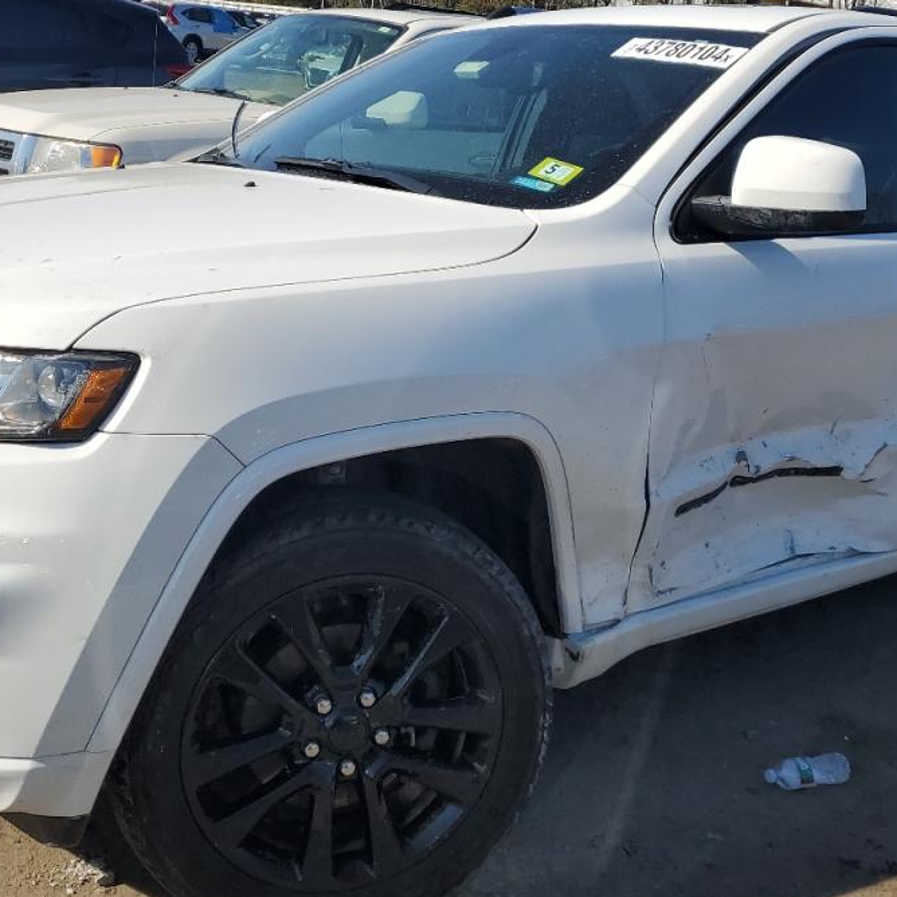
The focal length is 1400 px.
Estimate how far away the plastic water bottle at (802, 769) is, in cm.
361.1
